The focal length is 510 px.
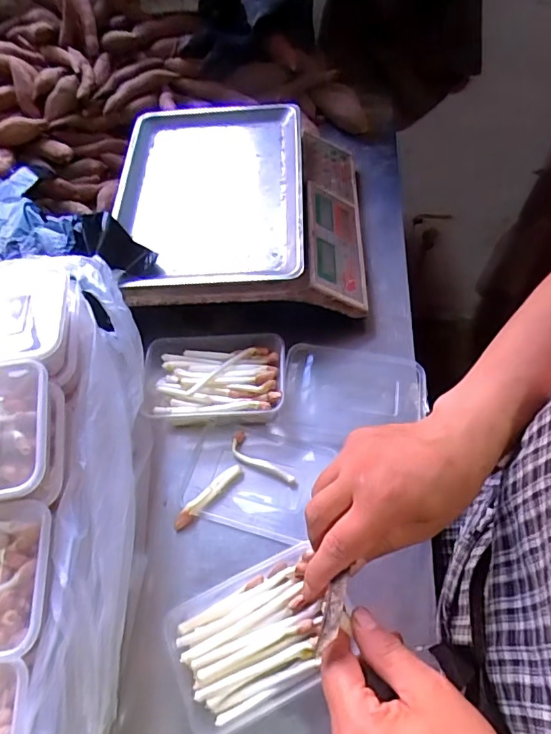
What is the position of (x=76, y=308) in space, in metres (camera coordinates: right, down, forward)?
(-0.198, -0.058, 0.507)

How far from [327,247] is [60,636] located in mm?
505

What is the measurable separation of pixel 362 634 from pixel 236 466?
30.4cm

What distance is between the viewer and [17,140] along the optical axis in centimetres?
76.9

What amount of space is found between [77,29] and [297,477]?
779 mm

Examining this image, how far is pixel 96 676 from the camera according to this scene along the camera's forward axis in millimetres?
388

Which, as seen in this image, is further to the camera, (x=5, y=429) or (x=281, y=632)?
(x=281, y=632)

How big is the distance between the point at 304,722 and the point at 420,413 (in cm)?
33.5

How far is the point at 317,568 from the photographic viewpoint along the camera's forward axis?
11.63 inches

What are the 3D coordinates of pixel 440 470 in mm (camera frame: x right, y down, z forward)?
(98, 62, 300)

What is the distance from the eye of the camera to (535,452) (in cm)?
29.0

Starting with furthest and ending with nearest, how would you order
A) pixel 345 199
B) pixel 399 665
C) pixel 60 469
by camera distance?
pixel 345 199, pixel 60 469, pixel 399 665

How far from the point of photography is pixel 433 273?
142.5 cm

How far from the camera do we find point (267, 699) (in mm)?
437

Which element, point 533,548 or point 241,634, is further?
point 241,634

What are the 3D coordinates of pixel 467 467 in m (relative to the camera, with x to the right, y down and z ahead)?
(0.116, 0.061, 0.304)

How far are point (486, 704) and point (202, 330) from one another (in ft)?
1.602

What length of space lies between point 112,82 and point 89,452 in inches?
24.20

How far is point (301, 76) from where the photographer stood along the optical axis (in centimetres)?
80.7

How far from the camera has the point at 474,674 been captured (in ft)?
1.002

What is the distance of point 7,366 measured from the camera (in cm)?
41.4

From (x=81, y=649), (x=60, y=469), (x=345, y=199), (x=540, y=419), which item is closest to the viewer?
(x=540, y=419)

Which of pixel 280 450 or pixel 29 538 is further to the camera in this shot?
pixel 280 450
